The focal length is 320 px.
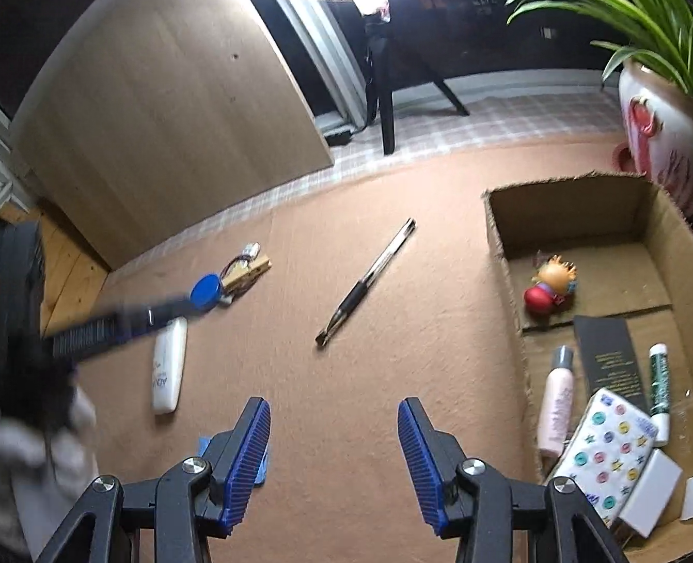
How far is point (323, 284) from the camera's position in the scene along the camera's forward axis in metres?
0.312

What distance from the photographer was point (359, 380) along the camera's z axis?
0.787 ft

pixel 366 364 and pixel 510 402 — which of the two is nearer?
pixel 510 402

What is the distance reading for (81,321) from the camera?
13.2 centimetres

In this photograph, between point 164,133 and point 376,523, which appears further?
point 164,133

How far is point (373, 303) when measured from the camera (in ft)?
0.910

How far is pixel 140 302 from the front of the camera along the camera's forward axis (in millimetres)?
454

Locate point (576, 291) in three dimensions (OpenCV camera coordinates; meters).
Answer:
(0.181, 0.001, 0.203)

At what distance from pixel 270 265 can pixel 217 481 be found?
306 mm

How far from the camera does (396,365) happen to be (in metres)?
0.236

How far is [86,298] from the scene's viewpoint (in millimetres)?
546

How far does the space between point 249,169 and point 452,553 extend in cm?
50.8

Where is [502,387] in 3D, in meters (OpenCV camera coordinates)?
(0.110, 0.071, 0.195)

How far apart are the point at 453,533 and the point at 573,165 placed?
382 mm

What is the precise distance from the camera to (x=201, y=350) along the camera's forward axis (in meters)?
0.328

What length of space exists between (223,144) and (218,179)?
62mm

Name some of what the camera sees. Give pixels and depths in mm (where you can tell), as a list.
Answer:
- cardboard box (502,254): 182 mm
- green tube (659,388)
- pink bottle (557,404): 152 mm
- patterned pack (610,450)
- potted plant (667,135)
- wooden board (166,109): 370 mm

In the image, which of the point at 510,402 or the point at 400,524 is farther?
the point at 510,402
